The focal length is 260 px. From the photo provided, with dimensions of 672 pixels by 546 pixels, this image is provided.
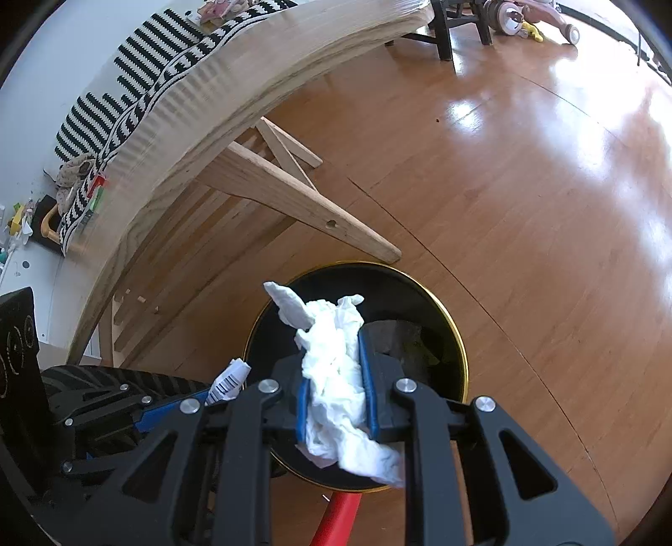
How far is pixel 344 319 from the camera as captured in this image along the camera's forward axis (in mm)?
116

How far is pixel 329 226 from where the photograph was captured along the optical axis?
378 millimetres

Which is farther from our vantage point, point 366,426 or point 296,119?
point 296,119

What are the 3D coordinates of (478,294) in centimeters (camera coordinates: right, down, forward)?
(28.5, 3.7, 46.7)

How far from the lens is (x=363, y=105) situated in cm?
75.7

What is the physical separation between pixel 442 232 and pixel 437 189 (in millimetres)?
121

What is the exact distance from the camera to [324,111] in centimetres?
81.7

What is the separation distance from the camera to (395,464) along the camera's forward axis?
0.209ft

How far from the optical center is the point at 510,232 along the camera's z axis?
1.541 ft

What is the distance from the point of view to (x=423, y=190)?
1.906ft

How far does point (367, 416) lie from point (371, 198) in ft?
1.997

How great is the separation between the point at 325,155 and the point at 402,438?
0.790m

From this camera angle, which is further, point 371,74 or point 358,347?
point 371,74

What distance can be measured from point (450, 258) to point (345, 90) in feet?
2.573

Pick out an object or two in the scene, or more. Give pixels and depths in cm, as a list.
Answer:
- wood floor (525,177): 48.4 cm
- crumpled white tissue (332,349): 10.0 cm

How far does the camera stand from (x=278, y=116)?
0.909 meters

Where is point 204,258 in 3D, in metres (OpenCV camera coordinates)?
(-0.418, -0.055, 0.737)

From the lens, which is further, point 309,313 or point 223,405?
point 309,313
